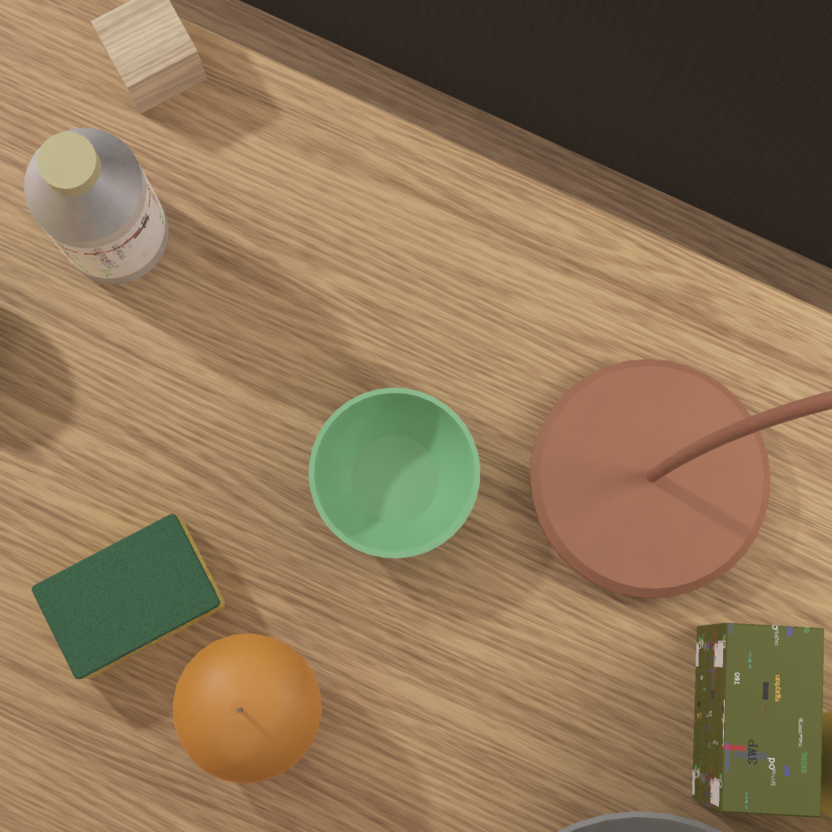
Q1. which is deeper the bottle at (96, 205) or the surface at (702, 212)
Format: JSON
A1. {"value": "surface at (702, 212)"}

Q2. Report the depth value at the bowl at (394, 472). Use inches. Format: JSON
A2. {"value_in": 37.0}

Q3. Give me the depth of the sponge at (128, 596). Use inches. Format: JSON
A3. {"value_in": 35.5}

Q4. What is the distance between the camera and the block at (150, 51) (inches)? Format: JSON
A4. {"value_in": 36.8}

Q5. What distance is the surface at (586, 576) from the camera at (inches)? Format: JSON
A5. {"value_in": 36.3}

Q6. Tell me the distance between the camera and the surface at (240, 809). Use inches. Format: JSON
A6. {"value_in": 36.1}

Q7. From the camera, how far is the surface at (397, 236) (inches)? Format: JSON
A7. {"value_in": 38.0}

